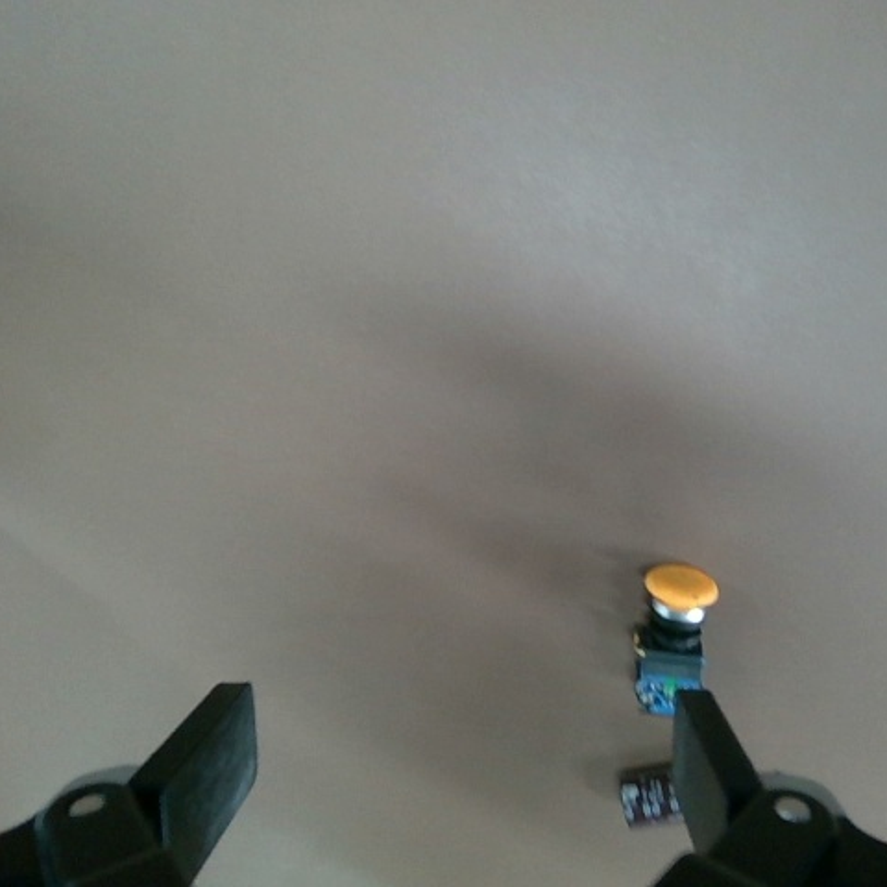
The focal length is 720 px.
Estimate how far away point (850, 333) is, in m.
0.37
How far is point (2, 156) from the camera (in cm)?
40.9
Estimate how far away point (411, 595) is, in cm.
43.6
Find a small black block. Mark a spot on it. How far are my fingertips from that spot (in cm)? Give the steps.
Where the fingertips would meet: at (471, 706), depth ≈ 16.4 cm
Small black block: at (647, 797), depth ≈ 42.1 cm
Ahead = object depth - fingertip depth = 42.1 - 16.4 = 25.7 cm
Right of the fingertips ≈ 8.7 cm
Down from the fingertips ≈ 14.8 cm
Straight-line distance = √(ahead² + right² + down²) = √(25.7² + 8.7² + 14.8²) = 30.9 cm
